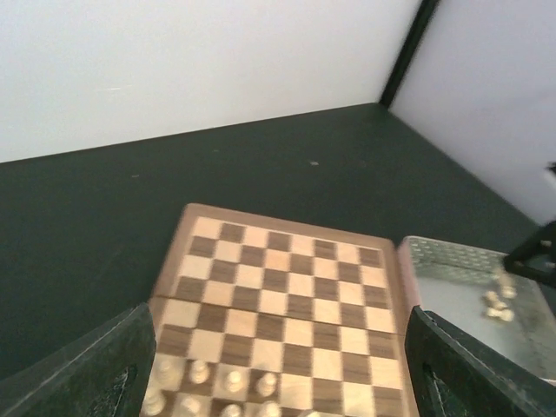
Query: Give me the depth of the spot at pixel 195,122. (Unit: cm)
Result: Roughly 63.6 centimeters
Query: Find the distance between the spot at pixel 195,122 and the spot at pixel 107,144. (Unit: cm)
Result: Roughly 15.7 centimeters
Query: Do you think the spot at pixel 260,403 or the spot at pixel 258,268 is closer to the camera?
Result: The spot at pixel 260,403
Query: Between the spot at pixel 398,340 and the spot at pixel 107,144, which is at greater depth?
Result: The spot at pixel 107,144
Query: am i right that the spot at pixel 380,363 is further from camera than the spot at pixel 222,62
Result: Nope
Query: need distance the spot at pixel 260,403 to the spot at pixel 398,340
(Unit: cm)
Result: Roughly 16.3 centimeters
